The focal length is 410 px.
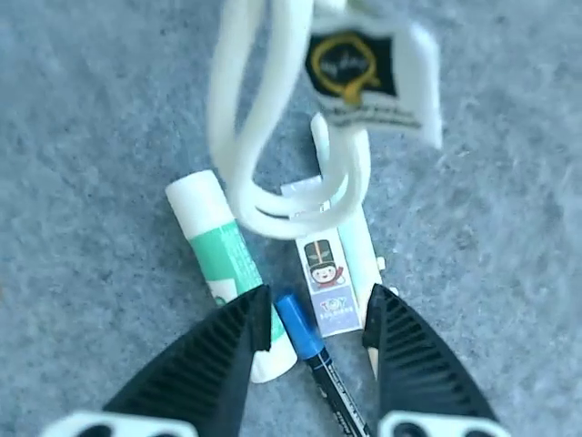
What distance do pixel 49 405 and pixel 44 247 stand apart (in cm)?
6.3

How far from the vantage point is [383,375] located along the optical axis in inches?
3.48

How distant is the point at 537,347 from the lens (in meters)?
0.17

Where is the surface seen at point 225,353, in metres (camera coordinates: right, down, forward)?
(-0.018, 0.032, 0.097)

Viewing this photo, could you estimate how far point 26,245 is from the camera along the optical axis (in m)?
0.16

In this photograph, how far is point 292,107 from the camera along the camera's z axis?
0.539 ft

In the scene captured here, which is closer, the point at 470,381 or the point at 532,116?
the point at 470,381

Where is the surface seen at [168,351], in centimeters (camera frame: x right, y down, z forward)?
(-3.1, 3.1, 9.5)

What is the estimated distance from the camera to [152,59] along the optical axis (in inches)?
6.44

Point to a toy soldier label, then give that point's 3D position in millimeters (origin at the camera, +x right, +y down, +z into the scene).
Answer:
(341, 264), at (15, 17, 151)

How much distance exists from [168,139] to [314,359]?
0.338 feet

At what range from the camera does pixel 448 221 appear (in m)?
0.17

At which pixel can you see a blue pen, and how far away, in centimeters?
(304, 332), 15.6 centimeters

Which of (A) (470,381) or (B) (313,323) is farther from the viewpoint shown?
(B) (313,323)

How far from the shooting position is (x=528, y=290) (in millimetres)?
166

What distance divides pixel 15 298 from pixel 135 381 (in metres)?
0.11

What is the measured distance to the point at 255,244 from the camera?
16.4cm

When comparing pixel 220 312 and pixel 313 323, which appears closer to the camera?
pixel 220 312

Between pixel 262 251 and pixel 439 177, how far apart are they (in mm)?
78
